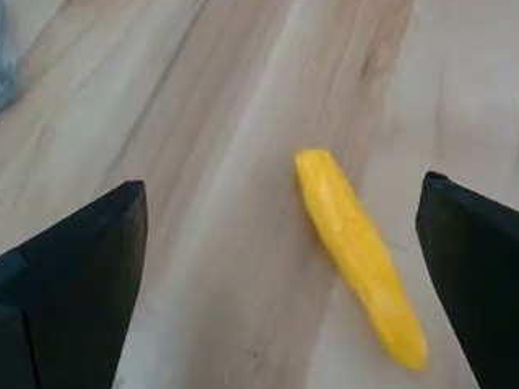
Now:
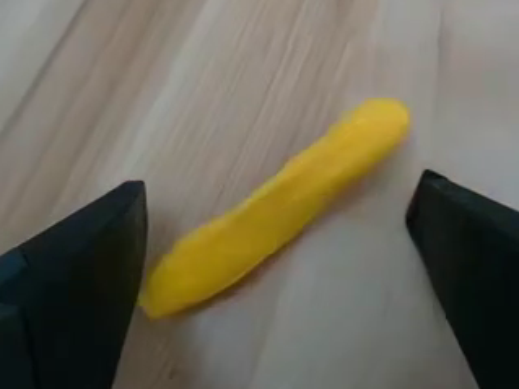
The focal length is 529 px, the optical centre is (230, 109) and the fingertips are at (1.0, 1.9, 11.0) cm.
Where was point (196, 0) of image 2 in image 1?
[252, 74]
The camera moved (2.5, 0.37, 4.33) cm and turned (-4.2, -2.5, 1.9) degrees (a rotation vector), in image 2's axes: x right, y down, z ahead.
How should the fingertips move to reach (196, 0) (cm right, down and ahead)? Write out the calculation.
In image 1: (252, 74)
Lens distortion: small
With the camera's turn undone = (252, 74) rotated by (4.2, 2.5, -1.9) degrees = (274, 34)
Shift in x = 274 − 196 = 78 px
Pixels from centre = 274 − 230 = 44 px
Depth = (focal length × move right − pixels from centre × move ahead) / shift = (529 × 2.5 − 44 × 4.33) / 78 = (1322.5 − 190.52) / 78 = 1131.98 / 78 = 14.5 cm
Right of the camera = (x − centre x) × depth / focal length = (196 − 230) × 14.5 / 529 = -0.9 cm
Down from the camera = (y − centre y) × depth / focal length = (0 − 109) × 14.5 / 529 = -3.0 cm
From the fingertips = (right, down, depth) − fingertips = (-0.9, -3.0, 14.5) − (1.0, 1.9, 11.0) = (-1.9, -4.9, 3.5) cm
Is that point where the fingertips would close? no
